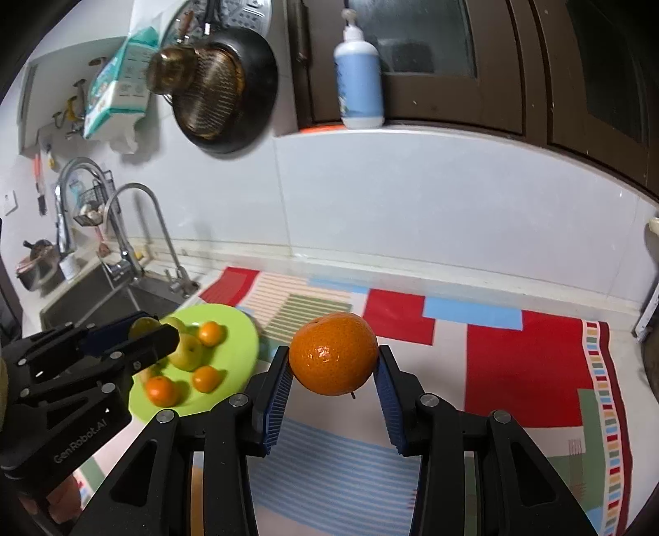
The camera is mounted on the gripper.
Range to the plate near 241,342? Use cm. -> ~31.7 centimetres
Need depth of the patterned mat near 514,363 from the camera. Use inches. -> ~10.0 inches
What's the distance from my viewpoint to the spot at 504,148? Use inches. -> ~9.0 inches
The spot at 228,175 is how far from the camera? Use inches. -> ~15.7 inches
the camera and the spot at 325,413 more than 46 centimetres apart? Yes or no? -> no
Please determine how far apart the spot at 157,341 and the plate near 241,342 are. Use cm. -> ~20.1 centimetres
